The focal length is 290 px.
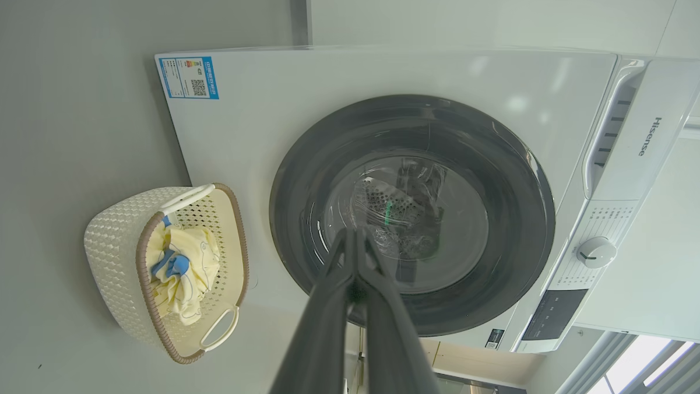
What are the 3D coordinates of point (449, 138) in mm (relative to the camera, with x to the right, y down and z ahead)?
(142, -84, 414)

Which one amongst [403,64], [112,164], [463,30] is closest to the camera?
[403,64]

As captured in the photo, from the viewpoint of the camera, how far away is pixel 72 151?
40.7 cm

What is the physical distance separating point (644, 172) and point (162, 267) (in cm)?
73.7

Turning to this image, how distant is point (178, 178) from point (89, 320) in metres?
0.292

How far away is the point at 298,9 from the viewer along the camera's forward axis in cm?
83.4

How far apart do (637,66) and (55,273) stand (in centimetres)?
82.6

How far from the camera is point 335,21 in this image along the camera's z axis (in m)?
0.791

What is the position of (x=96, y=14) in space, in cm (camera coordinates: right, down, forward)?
(-39.3, -28.3, 41.9)

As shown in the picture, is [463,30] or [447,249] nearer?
[447,249]

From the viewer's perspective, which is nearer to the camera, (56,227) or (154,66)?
(56,227)

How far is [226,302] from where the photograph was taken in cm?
58.6

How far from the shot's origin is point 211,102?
0.461m

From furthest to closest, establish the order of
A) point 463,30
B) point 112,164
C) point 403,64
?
point 463,30 > point 112,164 > point 403,64

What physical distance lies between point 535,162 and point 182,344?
63.5 centimetres

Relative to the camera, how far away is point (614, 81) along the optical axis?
34.7 cm

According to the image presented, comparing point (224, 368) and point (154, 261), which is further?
point (224, 368)

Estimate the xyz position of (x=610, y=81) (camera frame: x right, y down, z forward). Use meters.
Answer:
(0.330, -0.147, 0.348)

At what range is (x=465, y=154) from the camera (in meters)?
0.423

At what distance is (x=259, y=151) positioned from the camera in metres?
0.493

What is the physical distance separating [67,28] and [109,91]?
99 mm

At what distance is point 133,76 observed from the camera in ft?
1.579

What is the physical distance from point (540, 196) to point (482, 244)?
0.126 m
